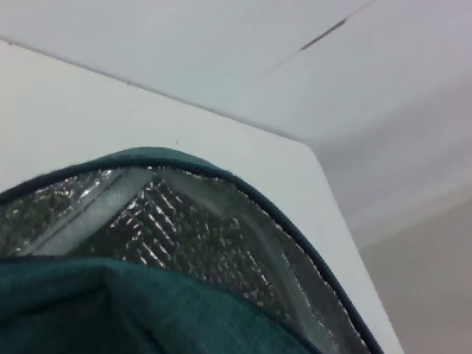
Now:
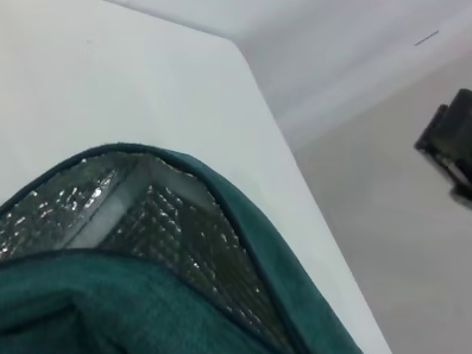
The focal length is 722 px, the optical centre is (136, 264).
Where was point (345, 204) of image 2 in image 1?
[410, 308]
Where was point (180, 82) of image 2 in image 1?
[257, 181]
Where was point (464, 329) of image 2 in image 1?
out of view
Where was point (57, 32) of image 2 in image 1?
[152, 132]
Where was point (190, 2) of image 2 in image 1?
[272, 111]
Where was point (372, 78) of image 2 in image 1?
[442, 187]
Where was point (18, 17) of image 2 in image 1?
[119, 118]
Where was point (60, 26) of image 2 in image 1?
[154, 127]
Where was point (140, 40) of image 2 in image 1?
[224, 142]
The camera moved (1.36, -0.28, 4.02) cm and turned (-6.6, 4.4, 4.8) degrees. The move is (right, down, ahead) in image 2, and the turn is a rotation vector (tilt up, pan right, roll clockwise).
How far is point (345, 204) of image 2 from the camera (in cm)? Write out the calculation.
In image 1: (410, 308)
Lens distortion: small
Without the rotation = (410, 308) rotated by (6.6, -4.4, -4.8) degrees = (348, 204)
Parallax in x = 348 - 345 = 3 px, too small to triangulate
Depth by eye ~ 158.1 cm
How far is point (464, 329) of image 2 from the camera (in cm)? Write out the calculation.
In image 1: out of view, so can't triangulate
Depth by eye ~ 153.7 cm
